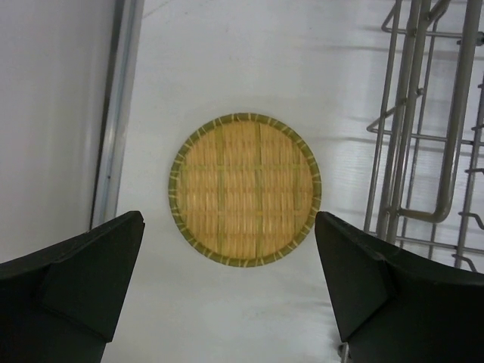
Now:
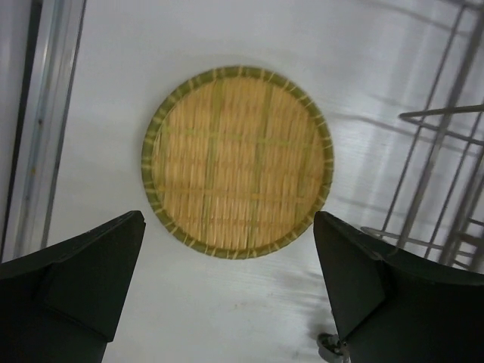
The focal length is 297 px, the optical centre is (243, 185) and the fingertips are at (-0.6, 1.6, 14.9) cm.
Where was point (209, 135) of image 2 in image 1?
[217, 168]
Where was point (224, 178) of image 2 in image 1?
[233, 201]
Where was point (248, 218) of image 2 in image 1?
[255, 231]
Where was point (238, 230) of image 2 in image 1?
[247, 242]
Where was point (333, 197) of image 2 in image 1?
[331, 208]
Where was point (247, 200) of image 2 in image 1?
[253, 216]
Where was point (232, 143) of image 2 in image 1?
[236, 172]
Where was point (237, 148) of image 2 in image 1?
[240, 176]
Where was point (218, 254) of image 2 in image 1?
[232, 263]
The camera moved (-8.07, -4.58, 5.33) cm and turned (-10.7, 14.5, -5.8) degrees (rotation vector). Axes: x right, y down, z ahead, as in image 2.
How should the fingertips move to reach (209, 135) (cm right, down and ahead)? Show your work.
Match in image 1: (217, 168)
Lens distortion: small
Without the rotation = (217, 168) rotated by (10.7, -14.5, 5.8) degrees = (141, 101)
Disparity in x = 141 - 209 = -68 px
Pixels from centre = 141 - 243 = -102 px
Depth = (focal length · move right - pixels from centre · move ahead) / disparity = (297 · (-8.07) - (-102) · 5.33) / (-68) = (-2396.79 - (-543.66)) / (-68) = -1853.13 / (-68) = 27.3 cm
Right of the camera = (x - centre x) · depth / focal length = (209 - 243) · 27.3 / 297 = -3.1 cm
Down from the camera = (y - centre y) · depth / focal length = (135 - 185) · 27.3 / 297 = -4.6 cm
From the fingertips = (right, down, depth) - fingertips = (-3.1, -4.6, 27.3) - (-0.6, 1.6, 14.9) = (-2.5, -6.2, 12.4) cm
Is that point where the fingertips would close? no
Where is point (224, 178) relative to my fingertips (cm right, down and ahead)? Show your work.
Match in image 1: (233, 201)
Lens distortion: small
Without the rotation = (233, 201) rotated by (10.7, -14.5, 5.8) degrees = (156, 139)
Disparity in x = 156 - 224 = -68 px
Pixels from centre = 156 - 243 = -87 px
Depth = (focal length · move right - pixels from centre · move ahead) / disparity = (297 · (-8.07) - (-87) · 5.33) / (-68) = (-2396.79 - (-463.71)) / (-68) = -1933.08 / (-68) = 28.4 cm
Right of the camera = (x - centre x) · depth / focal length = (224 - 243) · 28.4 / 297 = -1.8 cm
Down from the camera = (y - centre y) · depth / focal length = (178 - 185) · 28.4 / 297 = -0.7 cm
From the fingertips = (right, down, depth) - fingertips = (-1.8, -0.7, 28.4) - (-0.6, 1.6, 14.9) = (-1.2, -2.3, 13.5) cm
Is that point where the fingertips would close? no
